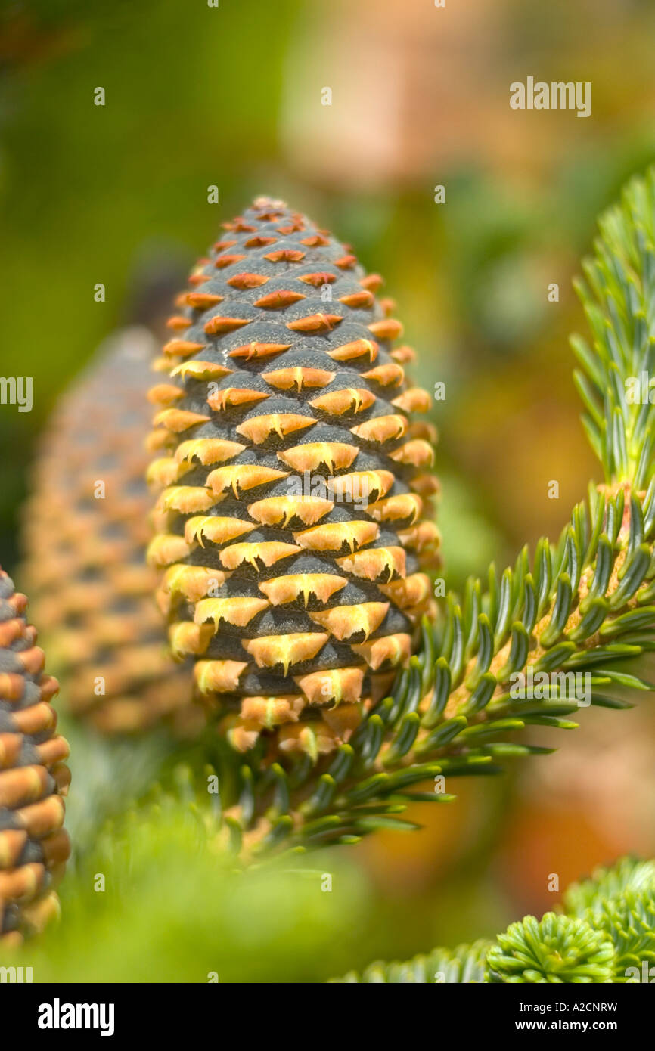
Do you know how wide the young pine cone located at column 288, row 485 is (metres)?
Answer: about 0.042 m
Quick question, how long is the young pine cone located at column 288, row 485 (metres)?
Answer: about 0.083 m
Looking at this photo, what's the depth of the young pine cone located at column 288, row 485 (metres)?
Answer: about 0.210 m
